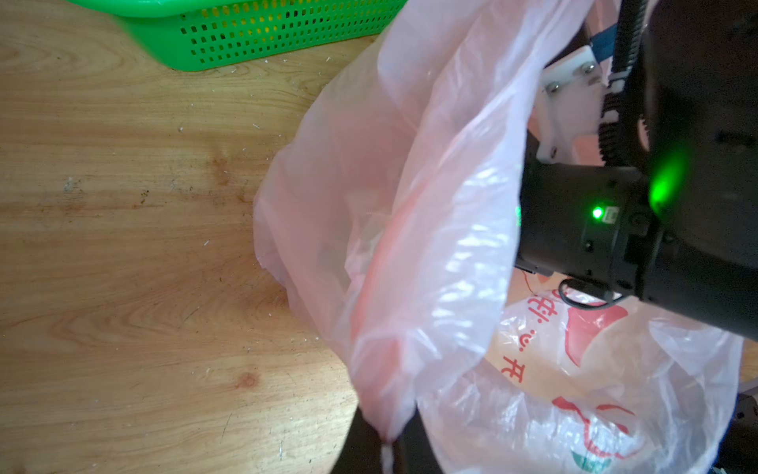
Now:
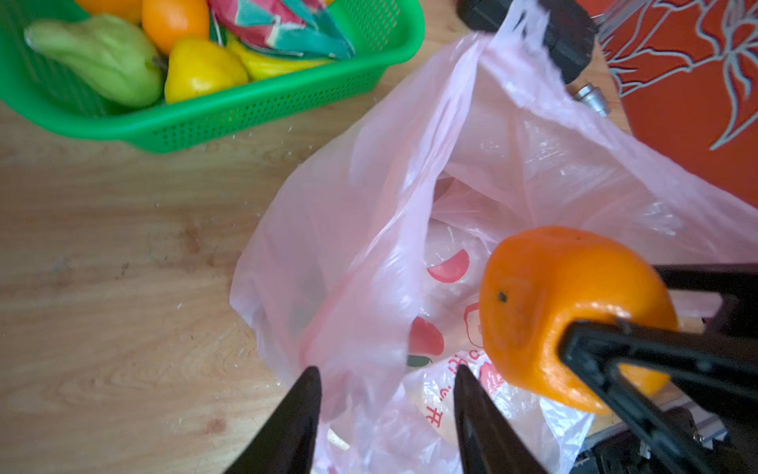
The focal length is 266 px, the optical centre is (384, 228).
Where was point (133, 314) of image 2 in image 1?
[153, 248]
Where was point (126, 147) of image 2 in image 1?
[145, 62]
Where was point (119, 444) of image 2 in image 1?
[138, 392]
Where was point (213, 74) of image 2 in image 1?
out of view
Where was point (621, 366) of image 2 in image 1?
moved
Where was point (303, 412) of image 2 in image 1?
on the gripper
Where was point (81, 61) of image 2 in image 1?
out of view
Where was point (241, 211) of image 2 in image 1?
[274, 144]
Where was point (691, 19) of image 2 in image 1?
out of view
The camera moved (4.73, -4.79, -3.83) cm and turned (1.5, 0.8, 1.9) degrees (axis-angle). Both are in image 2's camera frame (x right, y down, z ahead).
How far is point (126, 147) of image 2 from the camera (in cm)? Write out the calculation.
Match in image 1: (145, 62)
Lens distortion: small, but non-square pixels can throw off triangulation
Depth: about 27.8 cm
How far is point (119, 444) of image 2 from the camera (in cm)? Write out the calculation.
Match in image 1: (138, 392)
Lens distortion: small, but non-square pixels can throw off triangulation
Depth: about 22.2 cm
